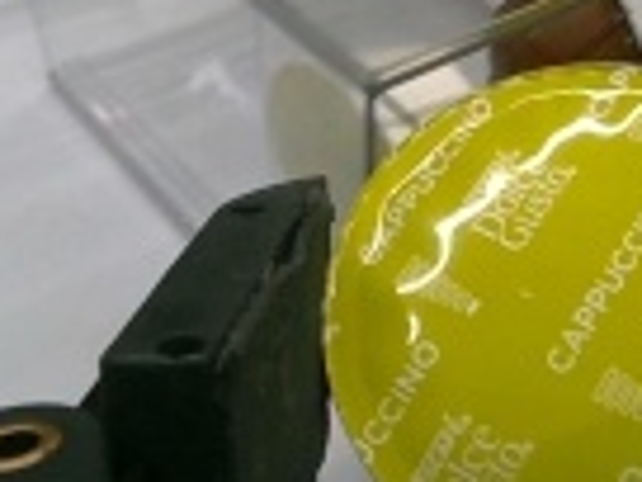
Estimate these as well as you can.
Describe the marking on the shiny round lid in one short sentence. It has pale repeated printing, including the word CAPPUCCINO.
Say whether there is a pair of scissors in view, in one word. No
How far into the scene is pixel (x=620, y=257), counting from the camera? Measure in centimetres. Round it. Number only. 9
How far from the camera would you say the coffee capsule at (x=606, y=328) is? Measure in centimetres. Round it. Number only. 9
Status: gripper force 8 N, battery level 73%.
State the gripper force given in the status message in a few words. 8 N
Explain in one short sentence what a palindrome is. A palindrome is a word or phrase that reads the same forwards and backwards.
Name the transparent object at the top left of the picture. A clear plastic box
